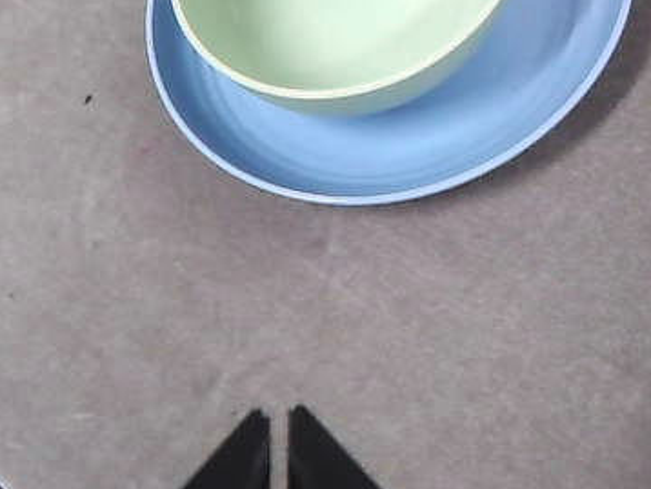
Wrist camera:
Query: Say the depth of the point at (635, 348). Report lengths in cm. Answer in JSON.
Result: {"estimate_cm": 29.3}
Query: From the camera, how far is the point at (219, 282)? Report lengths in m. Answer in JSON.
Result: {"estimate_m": 0.338}
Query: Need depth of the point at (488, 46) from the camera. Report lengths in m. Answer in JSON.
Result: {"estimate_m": 0.341}
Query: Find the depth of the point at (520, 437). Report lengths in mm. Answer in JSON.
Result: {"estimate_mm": 292}
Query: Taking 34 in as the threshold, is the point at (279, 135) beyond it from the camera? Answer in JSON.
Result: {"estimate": false}
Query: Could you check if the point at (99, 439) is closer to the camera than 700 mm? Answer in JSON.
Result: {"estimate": true}
